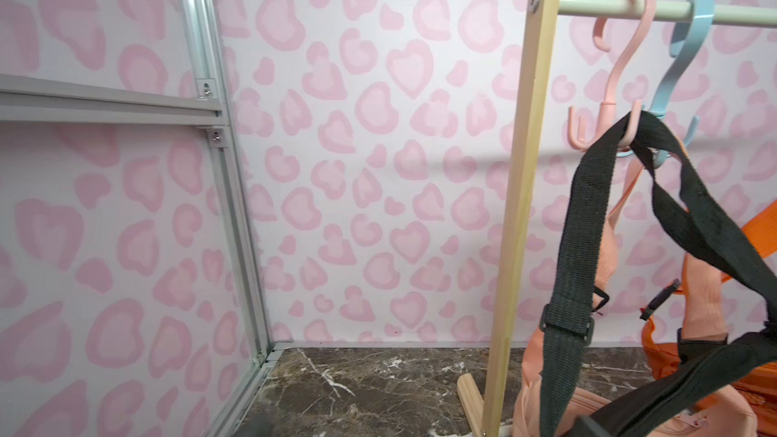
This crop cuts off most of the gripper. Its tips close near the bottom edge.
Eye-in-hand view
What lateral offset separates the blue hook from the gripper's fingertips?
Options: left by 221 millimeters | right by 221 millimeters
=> right by 221 millimeters
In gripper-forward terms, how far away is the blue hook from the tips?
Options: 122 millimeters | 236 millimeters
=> 236 millimeters
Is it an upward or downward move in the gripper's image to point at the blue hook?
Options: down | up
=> up
